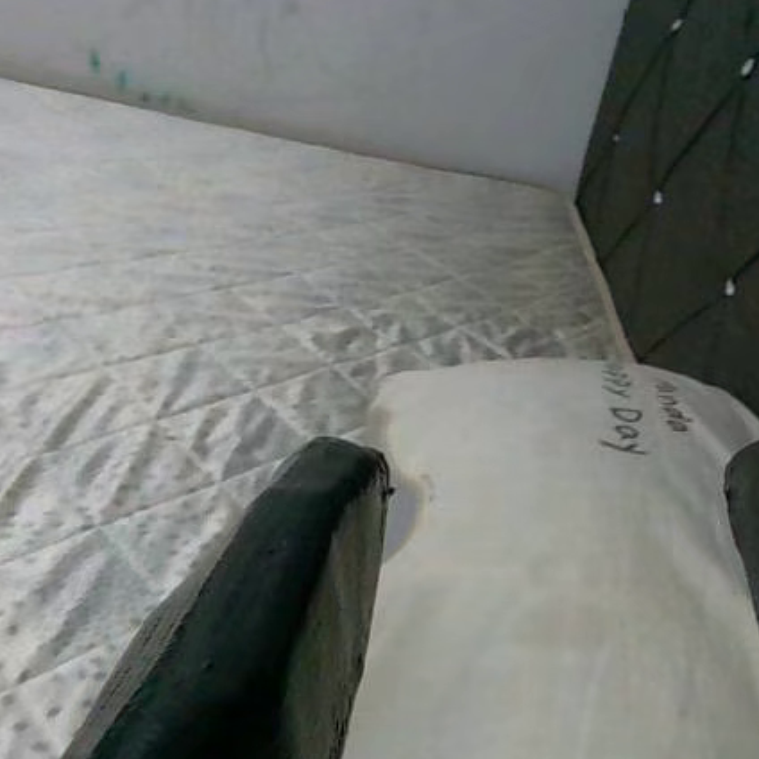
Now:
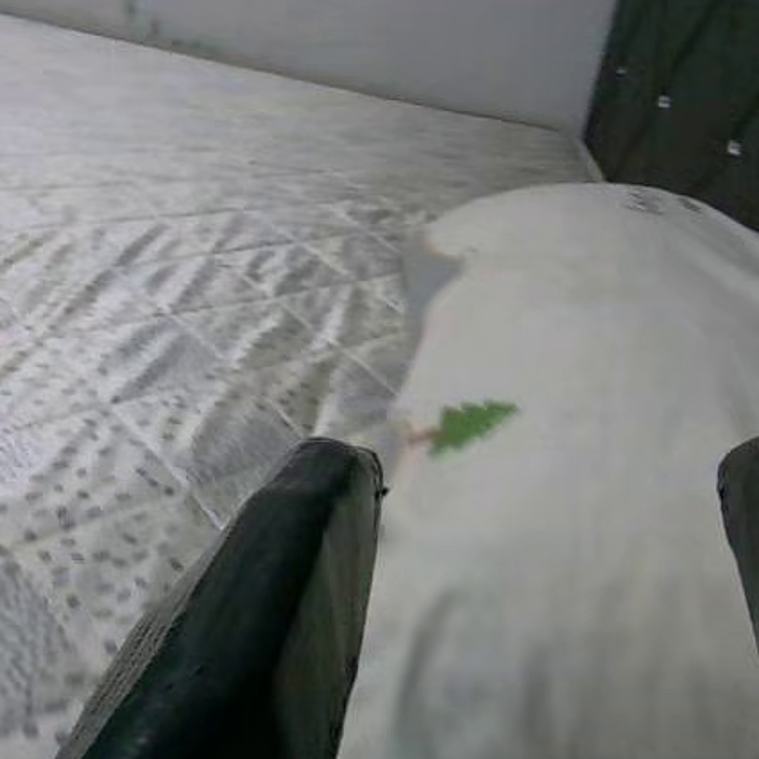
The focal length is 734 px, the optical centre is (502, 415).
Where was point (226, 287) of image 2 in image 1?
[169, 472]
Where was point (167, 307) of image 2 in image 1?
[98, 513]
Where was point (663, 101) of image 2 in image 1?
[659, 197]
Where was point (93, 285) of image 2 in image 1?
[16, 488]
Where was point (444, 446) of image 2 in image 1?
out of view
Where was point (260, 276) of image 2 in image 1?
[208, 449]
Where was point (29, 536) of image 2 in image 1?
out of view
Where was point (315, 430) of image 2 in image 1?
hidden
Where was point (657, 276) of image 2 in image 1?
[625, 596]
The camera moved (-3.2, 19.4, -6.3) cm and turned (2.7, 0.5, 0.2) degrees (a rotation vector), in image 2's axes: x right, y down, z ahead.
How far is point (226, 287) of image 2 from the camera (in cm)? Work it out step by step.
Match in image 1: (169, 472)
Lens distortion: small
Without the rotation = (169, 472) rotated by (-2.7, -0.5, -0.2) degrees = (160, 508)
Parallax in y = 508 - 287 = 221 px
Pixels from centre = 508 - 415 = 93 px
Depth = (focal length * move down - pixels from centre * move ahead) / parallax = (734 * 19.4 - 93 * (-6.3)) / 221 = (14239.6 - (-585.9)) / 221 = 14825.5 / 221 = 67.1 cm
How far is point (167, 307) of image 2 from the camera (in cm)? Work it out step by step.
Match in image 1: (98, 513)
Lens distortion: small
Without the rotation = (98, 513) rotated by (-2.7, -0.5, -0.2) degrees = (87, 550)
Parallax in y = 550 - 307 = 243 px
Pixels from centre = 550 - 415 = 135 px
Depth = (focal length * move down - pixels from centre * move ahead) / parallax = (734 * 19.4 - 135 * (-6.3)) / 243 = (14239.6 - (-850.5)) / 243 = 15090.1 / 243 = 62.1 cm
